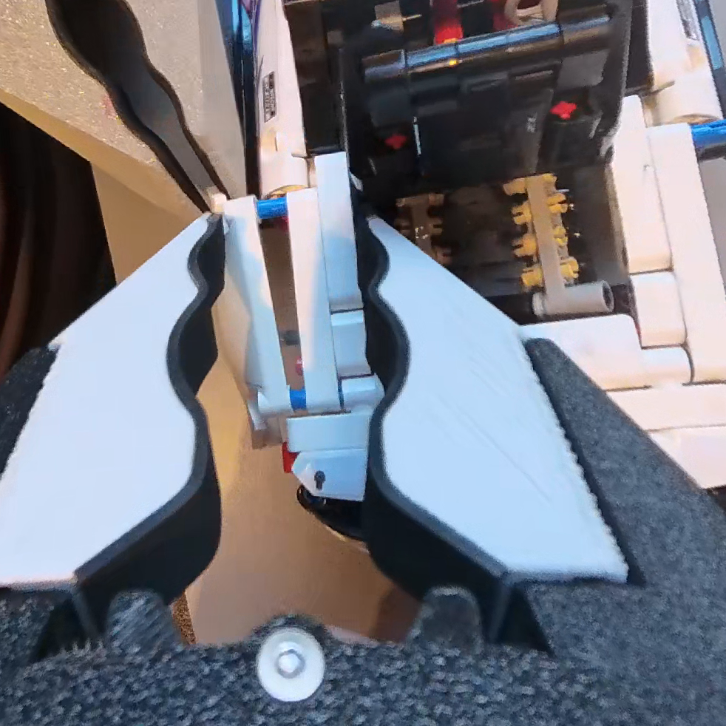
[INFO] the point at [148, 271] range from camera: 10.8 centimetres.
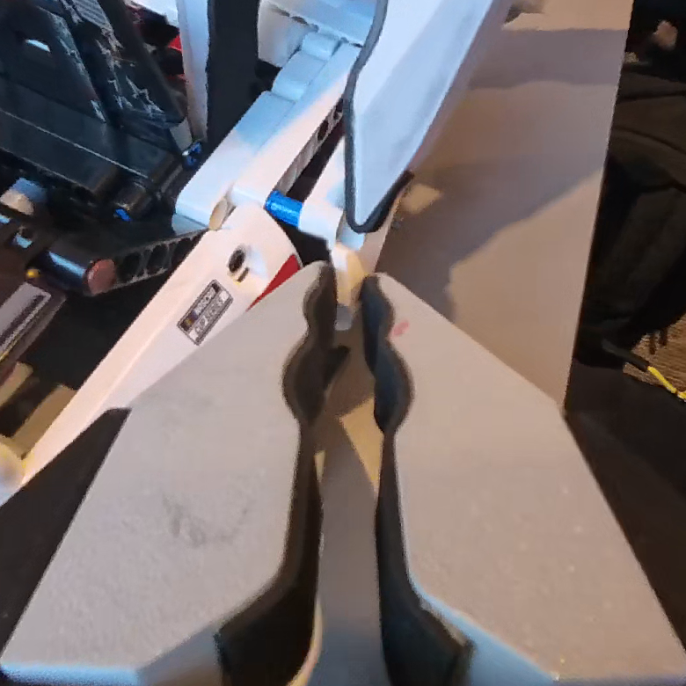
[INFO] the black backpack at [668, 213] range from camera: 65.5 centimetres.
